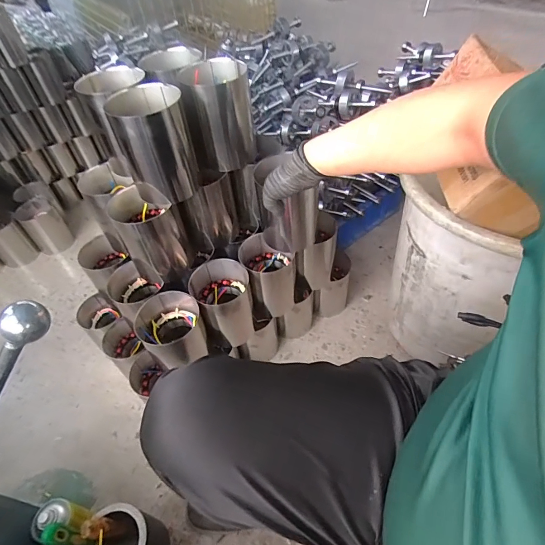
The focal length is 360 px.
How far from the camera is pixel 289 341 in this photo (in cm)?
97.5

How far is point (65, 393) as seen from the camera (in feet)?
3.070

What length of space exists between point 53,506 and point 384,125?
0.799 meters

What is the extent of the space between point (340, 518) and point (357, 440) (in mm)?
82

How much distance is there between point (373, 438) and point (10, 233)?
130.8 cm

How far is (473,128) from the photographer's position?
1.249ft

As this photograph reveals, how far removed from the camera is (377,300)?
3.459ft

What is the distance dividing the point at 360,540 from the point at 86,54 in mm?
1803

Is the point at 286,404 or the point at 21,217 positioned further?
the point at 21,217

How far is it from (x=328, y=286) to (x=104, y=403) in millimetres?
637

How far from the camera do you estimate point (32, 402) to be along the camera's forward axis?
3.017 feet

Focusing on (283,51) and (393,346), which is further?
(283,51)

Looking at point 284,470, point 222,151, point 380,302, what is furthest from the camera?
point 380,302

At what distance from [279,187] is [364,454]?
404 mm

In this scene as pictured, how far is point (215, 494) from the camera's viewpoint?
0.328 meters

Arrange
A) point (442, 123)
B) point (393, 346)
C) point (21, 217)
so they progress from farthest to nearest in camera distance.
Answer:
point (21, 217)
point (393, 346)
point (442, 123)

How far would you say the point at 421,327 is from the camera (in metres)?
0.811

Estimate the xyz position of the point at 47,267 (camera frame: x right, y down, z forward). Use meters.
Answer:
(-0.782, -0.017, 1.254)

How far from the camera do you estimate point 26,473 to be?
0.807 metres

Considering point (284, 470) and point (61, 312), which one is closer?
point (284, 470)

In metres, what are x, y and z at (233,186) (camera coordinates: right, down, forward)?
(-0.081, -0.179, 0.746)

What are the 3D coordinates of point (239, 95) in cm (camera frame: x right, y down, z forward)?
(-5.8, -31.2, 63.4)

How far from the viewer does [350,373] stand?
449 millimetres
